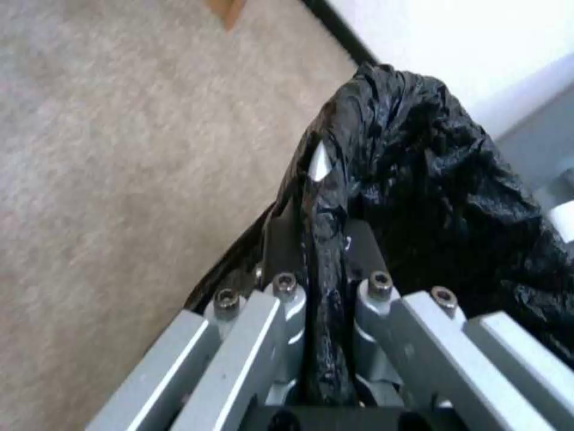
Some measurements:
depth from camera for the point at 445,118
Measure in millimetres. Roughly is fine. Answer in a sentence.
Answer:
The point at 445,118 sits about 176 mm away.
How much is the distance from the point at 64,286 to the point at 445,118 in millimetres? Roughly is fine. Tell me briefly.
Answer:
Just about 330 mm.
Taking depth into account, what's the distance between the point at 336,106 and the point at 399,41 in millimetres? Roughly is fine. Tell me briefly.
Answer:
About 835 mm apart.
what depth is the point at 344,305 at
Measure in millimetres. Roughly is fine. Tell me briefly.
Answer:
About 93 mm.
Need depth of the point at 336,106 from the camera. Measure in millimetres. Roughly is fine. Tell me briefly.
Answer:
Somewhere near 138 mm.
Distance of the point at 509,117 from the lens in millimetres? Roughly is fine. Answer in a sentence.
Answer:
The point at 509,117 sits about 916 mm away.
How far back from the lens is the point at 430,187 in millimetres? Roughly is fine. Answer in a sentence.
Answer:
I'd say 179 mm.
what's the real distance the point at 509,117 to the point at 430,187
Measure in millimetres. Roughly is fine. Tell me briefly.
Answer:
About 980 mm apart.
